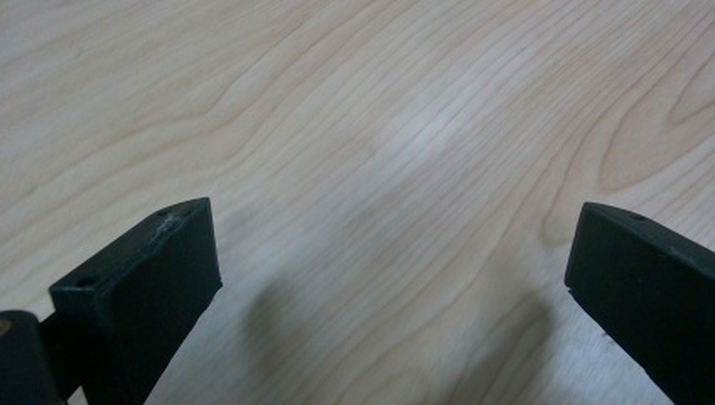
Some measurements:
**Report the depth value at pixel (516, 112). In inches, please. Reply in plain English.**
From where the picture was taken, pixel (516, 112) is about 5.2 in away.

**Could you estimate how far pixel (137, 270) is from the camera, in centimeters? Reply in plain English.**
Seen from the camera, pixel (137, 270) lies at a depth of 6.2 cm.

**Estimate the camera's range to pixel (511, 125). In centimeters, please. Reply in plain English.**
The camera is separated from pixel (511, 125) by 13.0 cm.

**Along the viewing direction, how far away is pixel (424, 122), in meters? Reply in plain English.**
From the lens, pixel (424, 122) is about 0.133 m away.

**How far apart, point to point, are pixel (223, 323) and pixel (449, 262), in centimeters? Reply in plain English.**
Measured point to point, pixel (223, 323) and pixel (449, 262) are 6.9 cm apart.

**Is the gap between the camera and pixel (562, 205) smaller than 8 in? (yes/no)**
yes

